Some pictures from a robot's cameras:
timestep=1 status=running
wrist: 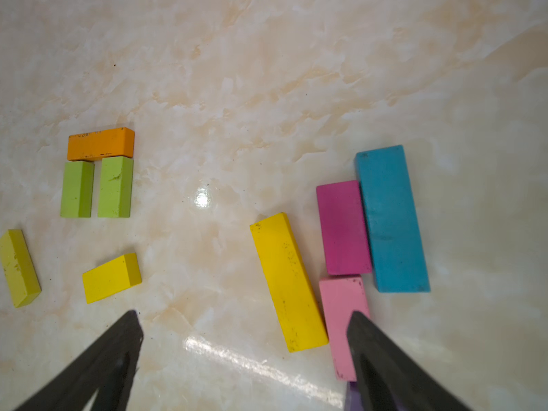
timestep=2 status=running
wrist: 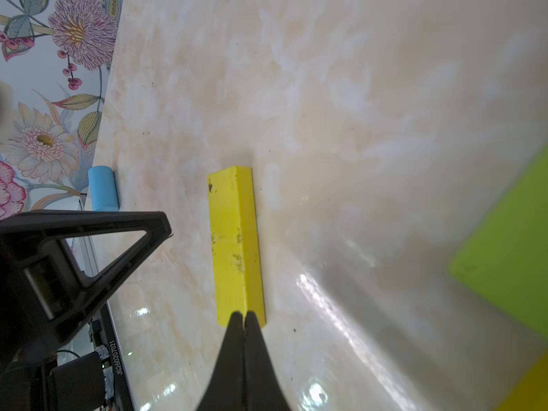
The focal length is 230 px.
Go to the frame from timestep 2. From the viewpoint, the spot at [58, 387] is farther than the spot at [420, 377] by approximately 145 millimetres.
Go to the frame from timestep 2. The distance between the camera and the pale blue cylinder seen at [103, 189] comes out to 273 millimetres.
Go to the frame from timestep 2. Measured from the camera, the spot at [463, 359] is 87 millimetres away.
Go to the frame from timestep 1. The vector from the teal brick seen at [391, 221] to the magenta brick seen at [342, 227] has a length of 31 millimetres.
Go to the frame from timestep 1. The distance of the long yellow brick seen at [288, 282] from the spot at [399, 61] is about 181 millimetres.
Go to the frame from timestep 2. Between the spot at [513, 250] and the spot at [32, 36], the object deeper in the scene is the spot at [32, 36].
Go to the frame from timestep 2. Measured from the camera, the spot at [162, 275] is 214 millimetres away.
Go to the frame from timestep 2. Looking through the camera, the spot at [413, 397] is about 95 millimetres away.
